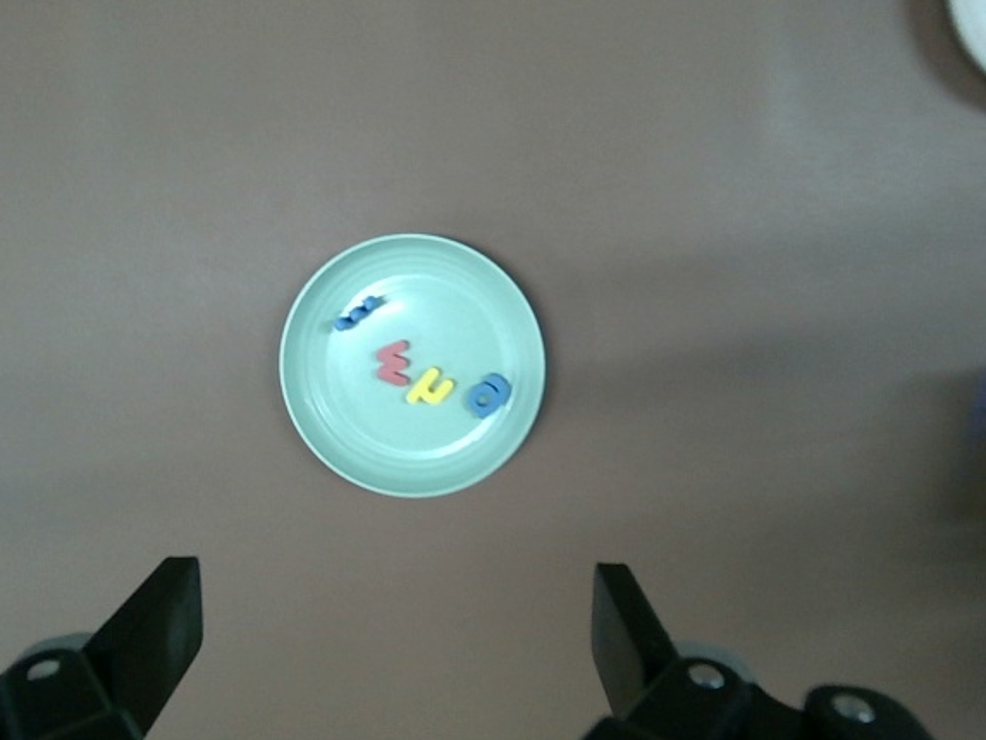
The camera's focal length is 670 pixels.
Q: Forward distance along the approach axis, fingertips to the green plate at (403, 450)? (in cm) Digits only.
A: 36.0
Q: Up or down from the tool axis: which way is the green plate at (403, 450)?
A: down
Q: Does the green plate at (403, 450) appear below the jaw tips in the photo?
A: no
